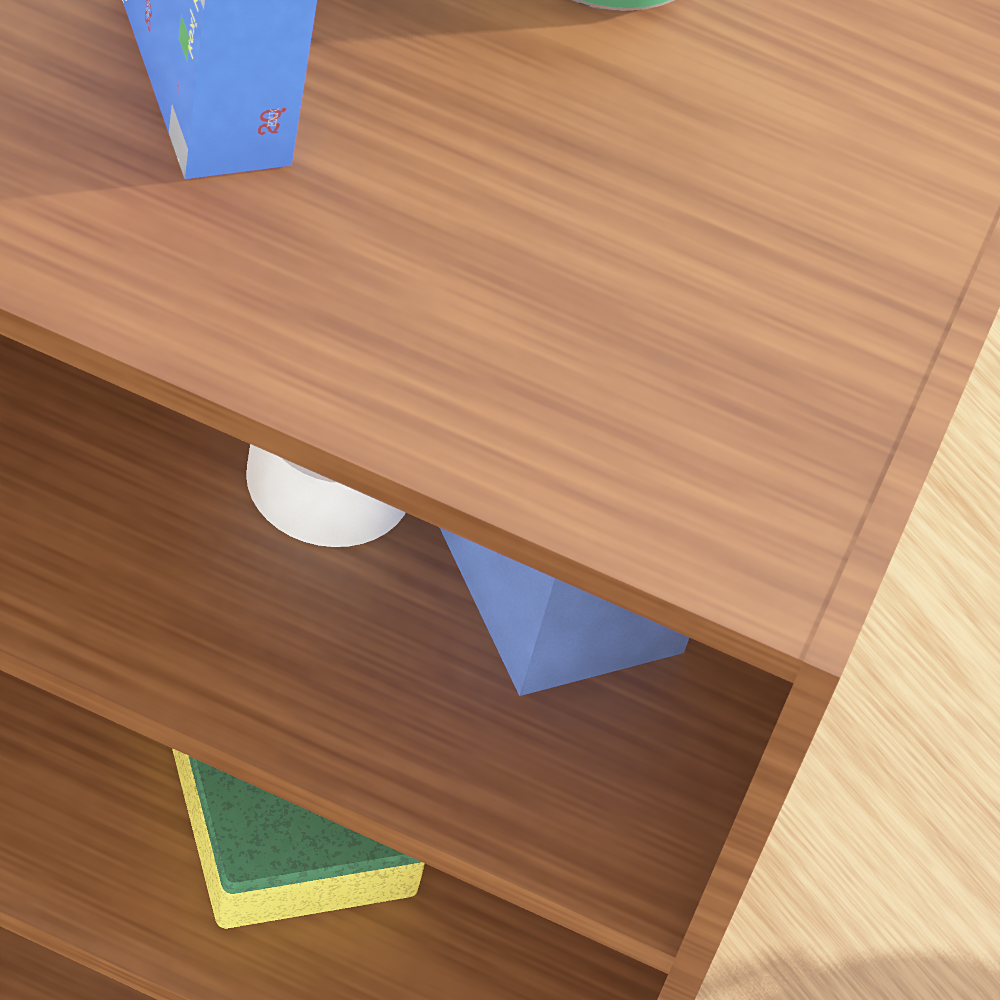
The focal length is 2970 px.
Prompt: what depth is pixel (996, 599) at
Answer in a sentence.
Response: It's about 1.217 meters away.

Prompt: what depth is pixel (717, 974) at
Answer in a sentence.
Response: It's about 1.090 meters away.

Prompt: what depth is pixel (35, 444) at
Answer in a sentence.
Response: It's about 0.831 meters away.

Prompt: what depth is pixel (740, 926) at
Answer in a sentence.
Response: It's about 1.104 meters away.

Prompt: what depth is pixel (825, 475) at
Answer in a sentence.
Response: It's about 0.691 meters away.

